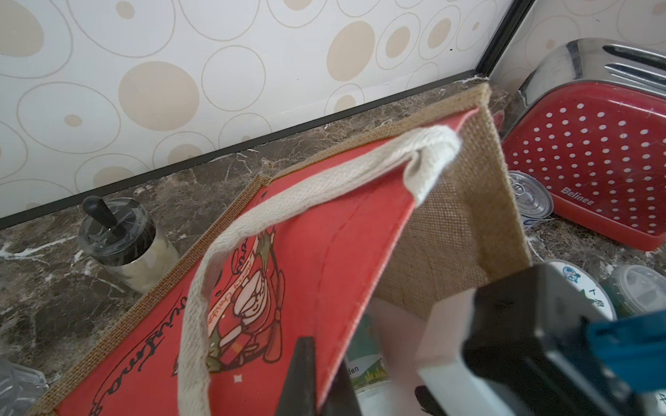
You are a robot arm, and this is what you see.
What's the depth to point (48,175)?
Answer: around 37.2 centimeters
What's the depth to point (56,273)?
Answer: around 33.1 centimeters
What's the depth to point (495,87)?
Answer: around 67.9 centimeters
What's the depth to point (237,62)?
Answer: around 40.5 centimeters
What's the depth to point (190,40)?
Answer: around 35.0 centimeters
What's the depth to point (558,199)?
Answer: around 45.9 centimeters
